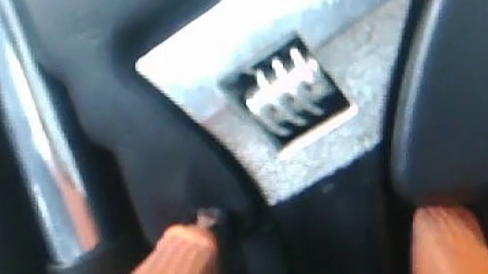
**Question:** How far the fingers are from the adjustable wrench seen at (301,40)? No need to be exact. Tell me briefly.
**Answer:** 4 cm in a straight line.

